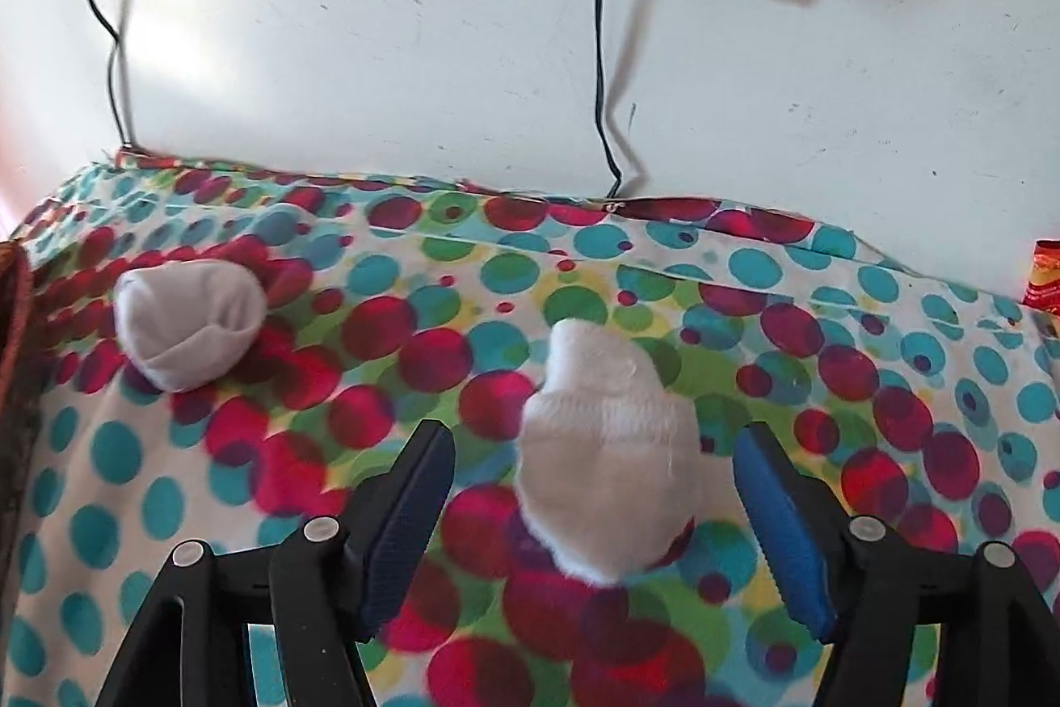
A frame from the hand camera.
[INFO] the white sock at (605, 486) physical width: 5cm
